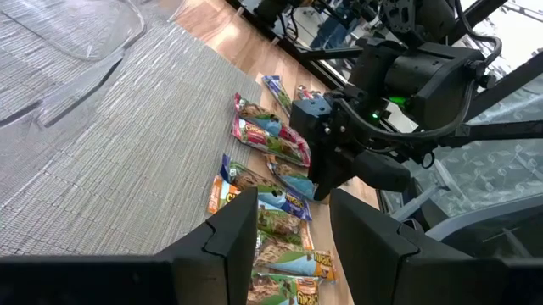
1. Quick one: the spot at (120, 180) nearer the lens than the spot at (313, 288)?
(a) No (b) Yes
b
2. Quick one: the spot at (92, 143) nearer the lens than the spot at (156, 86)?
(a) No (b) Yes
b
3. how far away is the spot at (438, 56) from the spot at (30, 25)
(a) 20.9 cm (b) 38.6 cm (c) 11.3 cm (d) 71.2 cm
b
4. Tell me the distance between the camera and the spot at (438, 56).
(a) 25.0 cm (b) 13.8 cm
a
